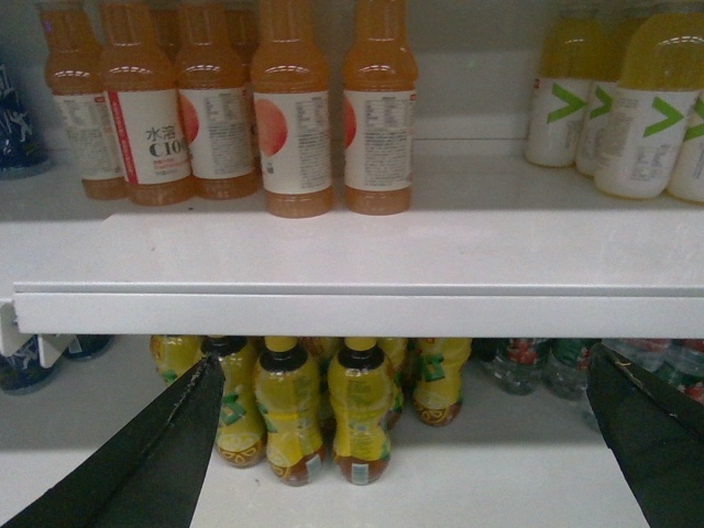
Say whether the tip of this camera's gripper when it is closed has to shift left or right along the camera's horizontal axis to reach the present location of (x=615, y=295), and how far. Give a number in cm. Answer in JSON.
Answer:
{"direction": "right", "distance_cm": 16.2}

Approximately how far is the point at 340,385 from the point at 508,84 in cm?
41.0

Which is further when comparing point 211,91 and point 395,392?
point 395,392

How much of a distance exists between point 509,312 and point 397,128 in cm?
17.9

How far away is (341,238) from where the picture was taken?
359 millimetres

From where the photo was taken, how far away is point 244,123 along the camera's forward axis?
0.42 m

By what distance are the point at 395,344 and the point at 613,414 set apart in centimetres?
40.0

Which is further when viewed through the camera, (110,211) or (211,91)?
(110,211)

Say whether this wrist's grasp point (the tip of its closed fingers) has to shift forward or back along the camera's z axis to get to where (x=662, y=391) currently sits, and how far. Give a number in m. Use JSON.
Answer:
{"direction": "back", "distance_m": 0.019}

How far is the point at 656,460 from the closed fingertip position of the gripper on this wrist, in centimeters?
5.1

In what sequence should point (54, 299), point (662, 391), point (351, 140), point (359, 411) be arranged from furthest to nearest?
point (359, 411) > point (351, 140) > point (54, 299) > point (662, 391)

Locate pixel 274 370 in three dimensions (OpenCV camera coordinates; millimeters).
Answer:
(-83, 90, 420)

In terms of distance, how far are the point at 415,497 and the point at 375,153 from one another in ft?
1.23

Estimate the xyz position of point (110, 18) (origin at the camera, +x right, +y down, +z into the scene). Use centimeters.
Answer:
(-21.2, -21.8, 36.9)

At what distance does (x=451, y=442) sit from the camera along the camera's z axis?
1.811 feet

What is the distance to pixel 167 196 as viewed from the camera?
1.398ft

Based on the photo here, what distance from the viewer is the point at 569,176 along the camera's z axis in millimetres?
504

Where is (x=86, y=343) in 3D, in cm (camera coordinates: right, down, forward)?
(-42.0, 10.4, 66.9)

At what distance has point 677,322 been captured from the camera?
296 millimetres

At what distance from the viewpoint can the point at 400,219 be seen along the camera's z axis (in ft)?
1.30

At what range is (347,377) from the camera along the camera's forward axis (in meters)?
0.42

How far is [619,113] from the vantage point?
41.0 centimetres

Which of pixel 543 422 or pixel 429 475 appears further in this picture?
pixel 543 422

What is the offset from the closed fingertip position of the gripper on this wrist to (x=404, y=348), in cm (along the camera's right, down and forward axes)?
(3.9, 6.0, 40.2)

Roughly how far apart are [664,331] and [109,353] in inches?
28.86

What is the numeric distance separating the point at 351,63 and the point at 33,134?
440 mm

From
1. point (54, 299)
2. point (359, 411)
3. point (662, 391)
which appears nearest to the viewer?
point (662, 391)
